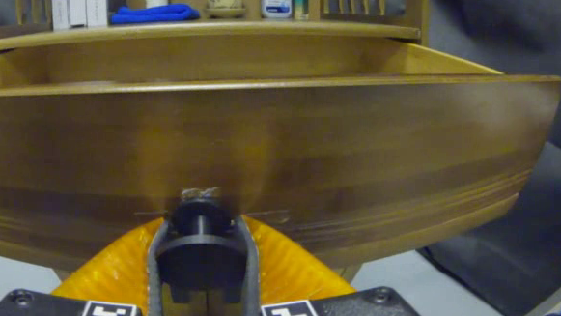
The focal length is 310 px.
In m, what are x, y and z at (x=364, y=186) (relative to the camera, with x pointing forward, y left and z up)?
(0.163, -0.045, -0.019)

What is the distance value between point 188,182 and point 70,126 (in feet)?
0.196

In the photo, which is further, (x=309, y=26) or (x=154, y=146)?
(x=309, y=26)

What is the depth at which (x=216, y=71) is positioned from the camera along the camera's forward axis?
1.230 feet

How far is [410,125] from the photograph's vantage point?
15.0cm

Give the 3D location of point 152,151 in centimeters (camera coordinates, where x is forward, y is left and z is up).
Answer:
(12.4, 5.4, 0.2)

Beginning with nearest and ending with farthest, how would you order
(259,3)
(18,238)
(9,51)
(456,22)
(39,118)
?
(39,118), (18,238), (9,51), (259,3), (456,22)

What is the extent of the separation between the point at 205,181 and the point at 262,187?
27 millimetres

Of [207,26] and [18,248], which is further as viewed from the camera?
[207,26]

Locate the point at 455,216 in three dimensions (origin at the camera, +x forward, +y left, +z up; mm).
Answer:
(209, -138, -59)

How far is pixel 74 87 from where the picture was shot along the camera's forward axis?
0.103 m

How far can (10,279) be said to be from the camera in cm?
47.5

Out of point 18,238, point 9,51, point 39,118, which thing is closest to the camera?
point 39,118

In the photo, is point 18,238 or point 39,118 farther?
point 18,238

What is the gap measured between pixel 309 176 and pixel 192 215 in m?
0.058

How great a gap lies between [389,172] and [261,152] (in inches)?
2.92

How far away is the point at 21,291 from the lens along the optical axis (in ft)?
0.190

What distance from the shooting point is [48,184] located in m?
0.121

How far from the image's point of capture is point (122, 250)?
10.7 centimetres

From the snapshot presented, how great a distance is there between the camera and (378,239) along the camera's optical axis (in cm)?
19.1

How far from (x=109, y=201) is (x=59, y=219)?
3.7 cm

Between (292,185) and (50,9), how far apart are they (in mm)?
530

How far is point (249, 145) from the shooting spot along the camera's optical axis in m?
0.133
